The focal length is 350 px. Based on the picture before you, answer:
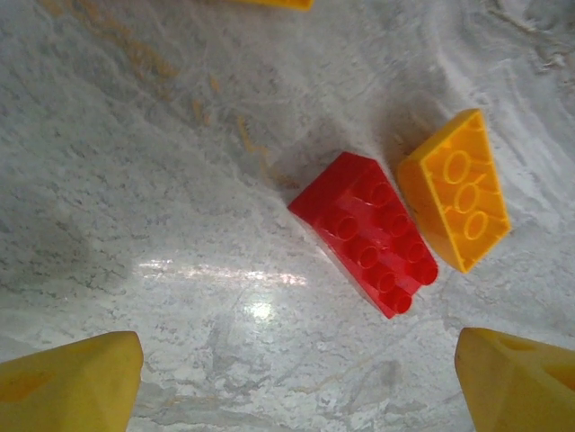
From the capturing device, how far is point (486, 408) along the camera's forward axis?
7.9 cm

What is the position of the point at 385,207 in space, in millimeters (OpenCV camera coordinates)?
(34, -3, 127)

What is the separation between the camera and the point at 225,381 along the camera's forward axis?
0.472ft

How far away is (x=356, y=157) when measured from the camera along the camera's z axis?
0.417ft

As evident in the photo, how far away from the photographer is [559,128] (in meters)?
0.189

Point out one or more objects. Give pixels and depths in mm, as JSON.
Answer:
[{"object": "orange brick", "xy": [459, 193], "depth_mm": 139}, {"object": "red brick", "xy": [368, 235], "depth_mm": 127}, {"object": "table", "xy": [134, 180], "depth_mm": 105}]

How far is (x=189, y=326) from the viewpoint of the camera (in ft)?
0.422

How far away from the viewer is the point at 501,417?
7.3 cm

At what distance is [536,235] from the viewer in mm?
213

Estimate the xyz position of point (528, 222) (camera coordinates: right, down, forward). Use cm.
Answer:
(13.9, 0.4, 20.5)

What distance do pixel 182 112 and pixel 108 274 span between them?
56mm

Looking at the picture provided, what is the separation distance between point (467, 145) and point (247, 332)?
113 millimetres

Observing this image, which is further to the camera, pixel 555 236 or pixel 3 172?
pixel 555 236

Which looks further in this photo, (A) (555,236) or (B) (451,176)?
(A) (555,236)

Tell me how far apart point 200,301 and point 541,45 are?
0.623 feet

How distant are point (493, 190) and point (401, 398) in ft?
0.432

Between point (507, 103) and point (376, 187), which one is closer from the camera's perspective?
point (376, 187)

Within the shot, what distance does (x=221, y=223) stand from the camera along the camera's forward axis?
0.122m
